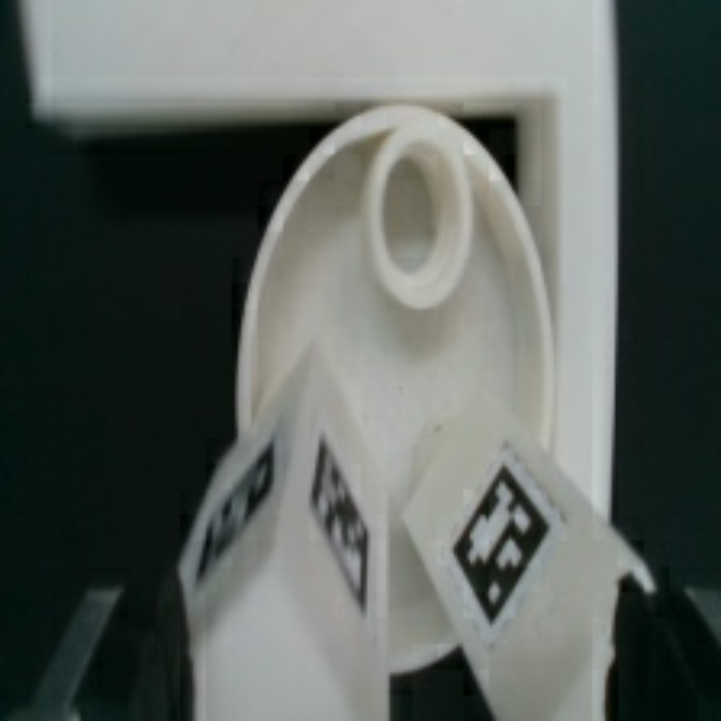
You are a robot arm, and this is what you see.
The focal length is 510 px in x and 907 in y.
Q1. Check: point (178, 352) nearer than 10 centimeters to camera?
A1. no

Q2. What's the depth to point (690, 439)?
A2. about 21.0 centimeters

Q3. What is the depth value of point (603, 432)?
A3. about 17.2 centimeters

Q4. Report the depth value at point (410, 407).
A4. about 18.3 centimeters

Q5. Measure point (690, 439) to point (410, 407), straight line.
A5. about 12.1 centimeters

